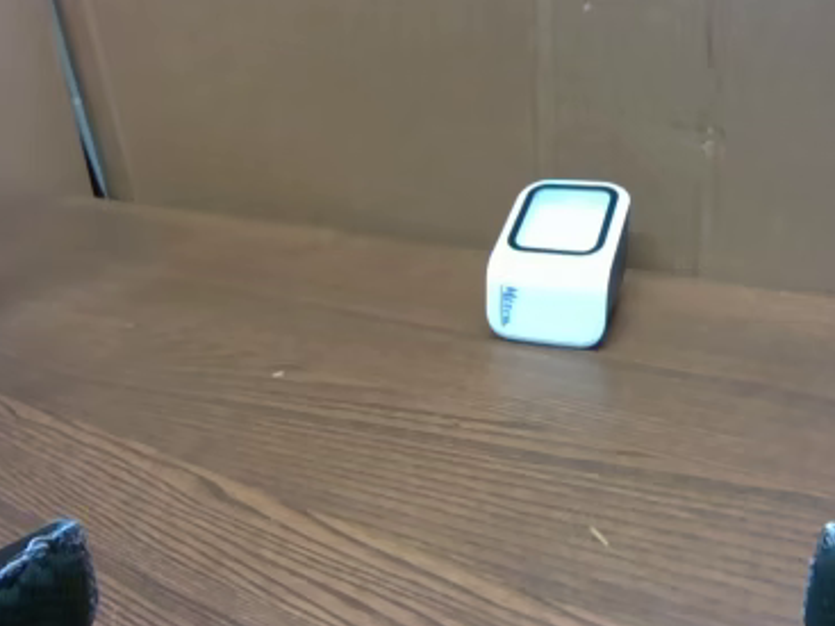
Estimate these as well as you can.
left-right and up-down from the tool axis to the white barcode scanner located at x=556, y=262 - 7.5 cm right / 12.6 cm down
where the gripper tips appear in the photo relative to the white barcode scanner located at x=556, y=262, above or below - below
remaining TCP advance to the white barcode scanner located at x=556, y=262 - 41.4 cm
